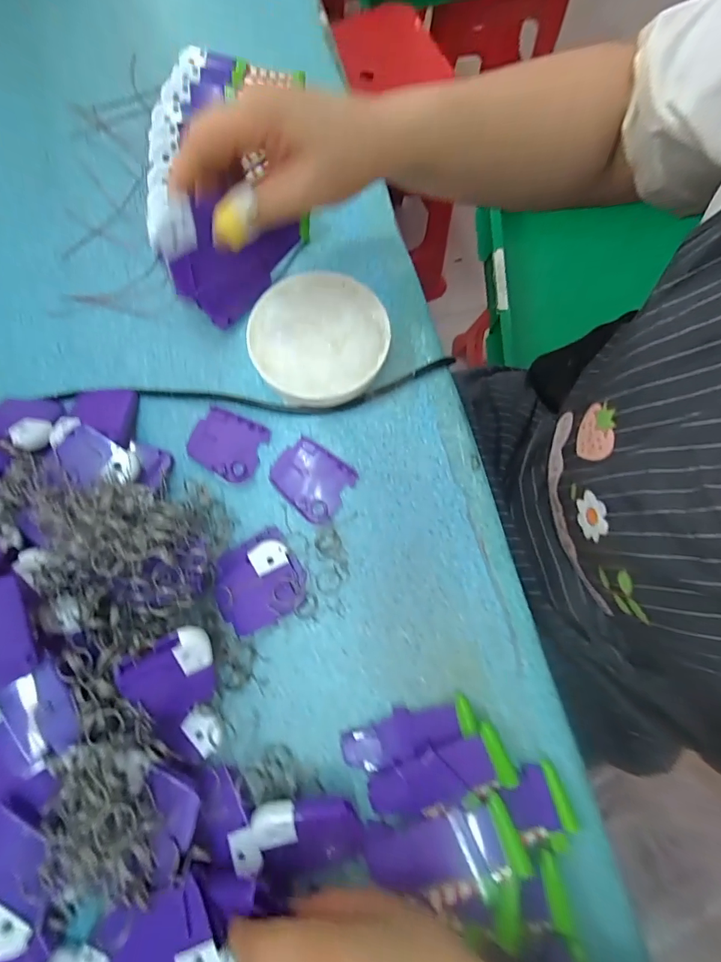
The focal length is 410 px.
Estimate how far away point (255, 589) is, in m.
0.29
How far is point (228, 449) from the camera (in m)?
0.32
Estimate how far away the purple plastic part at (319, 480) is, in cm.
31.1
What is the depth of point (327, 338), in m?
0.31
